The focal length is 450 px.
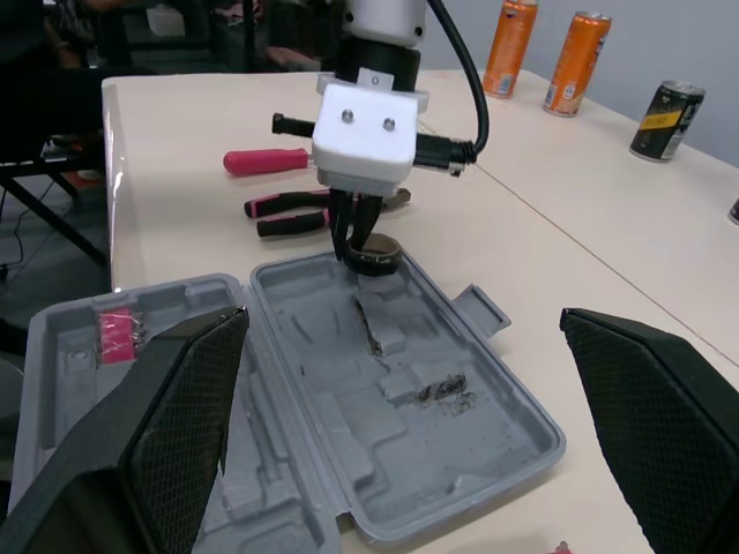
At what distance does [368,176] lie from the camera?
19.6cm

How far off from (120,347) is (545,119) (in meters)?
0.641

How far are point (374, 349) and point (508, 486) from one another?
10.7 centimetres

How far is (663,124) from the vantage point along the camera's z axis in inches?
22.22

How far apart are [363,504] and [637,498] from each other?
15.3 cm

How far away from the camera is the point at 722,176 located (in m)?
0.576

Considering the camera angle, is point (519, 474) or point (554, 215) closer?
point (519, 474)

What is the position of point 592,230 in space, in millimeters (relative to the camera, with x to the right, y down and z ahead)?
(210, -47, 432)

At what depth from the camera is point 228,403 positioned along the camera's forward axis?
9.0cm

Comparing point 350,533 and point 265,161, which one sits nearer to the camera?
point 350,533

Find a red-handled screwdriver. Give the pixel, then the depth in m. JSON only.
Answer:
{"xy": [267, 159], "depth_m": 0.447}

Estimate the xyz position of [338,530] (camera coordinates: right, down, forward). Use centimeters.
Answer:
(-1.5, 10.8, 19.3)

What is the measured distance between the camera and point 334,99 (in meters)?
0.198

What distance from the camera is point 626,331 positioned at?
8.1cm

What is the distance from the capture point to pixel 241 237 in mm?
376

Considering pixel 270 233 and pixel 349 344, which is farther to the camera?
pixel 270 233

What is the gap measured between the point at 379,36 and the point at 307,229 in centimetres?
17.8

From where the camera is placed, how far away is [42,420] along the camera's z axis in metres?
0.223
